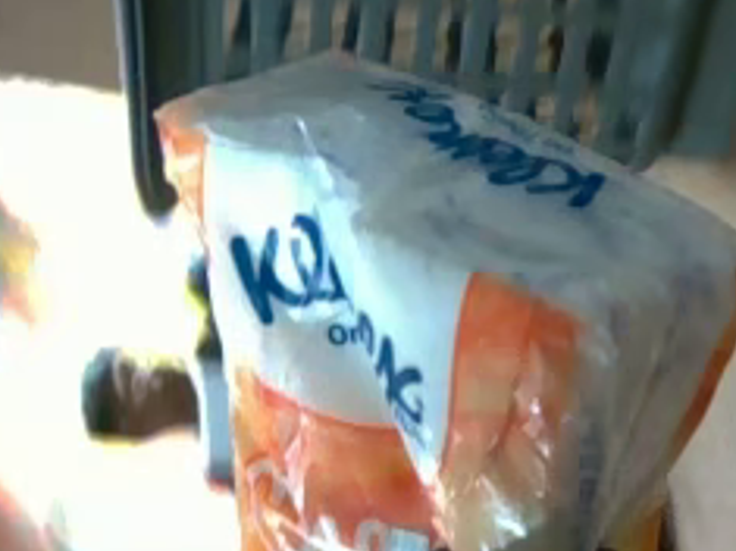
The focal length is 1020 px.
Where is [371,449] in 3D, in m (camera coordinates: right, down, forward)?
(0.001, 0.020, 0.117)

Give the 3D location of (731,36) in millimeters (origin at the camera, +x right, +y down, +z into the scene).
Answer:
(174, -115, 462)

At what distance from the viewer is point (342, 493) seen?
0.396 feet

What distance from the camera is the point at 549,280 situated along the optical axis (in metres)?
0.09

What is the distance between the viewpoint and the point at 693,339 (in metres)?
0.09

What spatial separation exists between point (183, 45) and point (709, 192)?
269 mm

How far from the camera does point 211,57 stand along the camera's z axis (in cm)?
45.4

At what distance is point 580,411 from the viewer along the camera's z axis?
87mm

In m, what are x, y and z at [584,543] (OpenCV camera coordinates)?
(0.019, 0.023, 0.087)

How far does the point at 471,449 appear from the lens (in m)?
0.09

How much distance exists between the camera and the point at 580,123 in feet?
1.59

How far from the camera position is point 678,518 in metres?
0.51

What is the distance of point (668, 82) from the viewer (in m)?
0.47
